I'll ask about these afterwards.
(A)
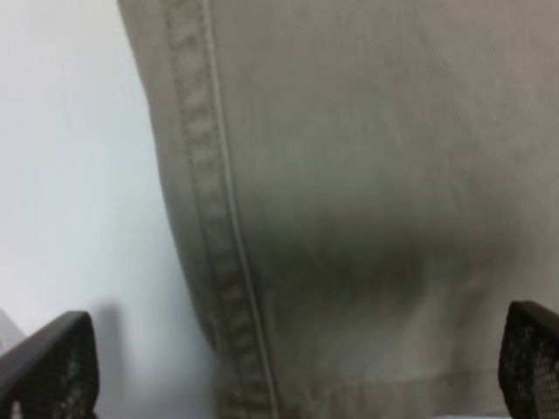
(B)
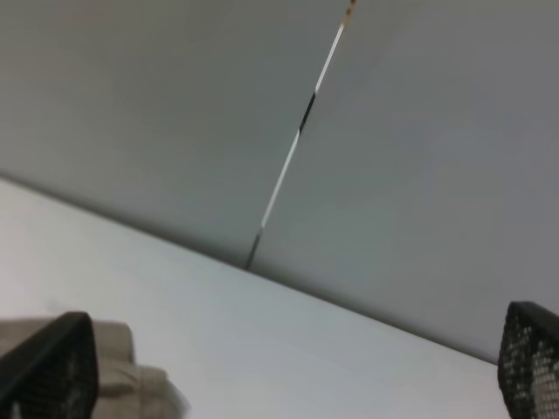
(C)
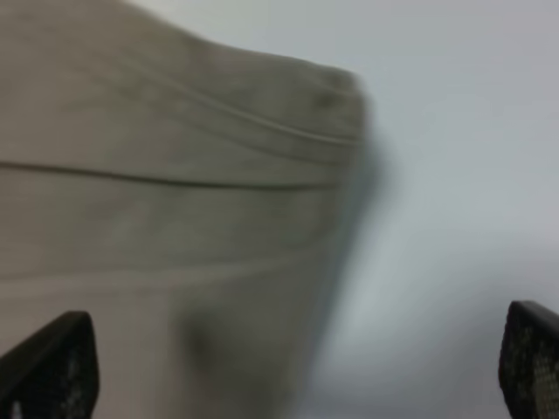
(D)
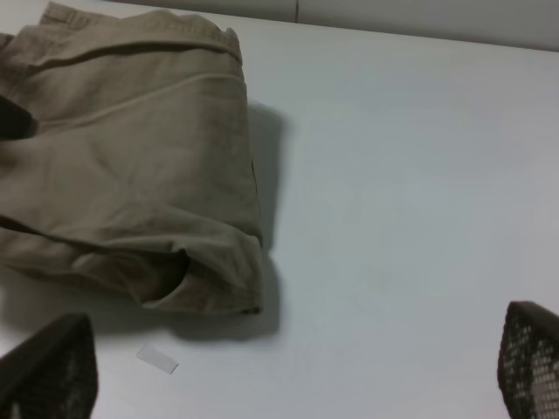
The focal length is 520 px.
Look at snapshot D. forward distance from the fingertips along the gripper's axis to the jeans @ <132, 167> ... 27 cm
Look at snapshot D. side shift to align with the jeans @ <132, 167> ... Left 11 cm
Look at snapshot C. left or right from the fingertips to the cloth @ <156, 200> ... Left
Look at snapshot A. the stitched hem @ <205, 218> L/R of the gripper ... Left
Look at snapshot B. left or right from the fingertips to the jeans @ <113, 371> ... Left
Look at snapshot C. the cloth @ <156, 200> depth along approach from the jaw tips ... 12 cm
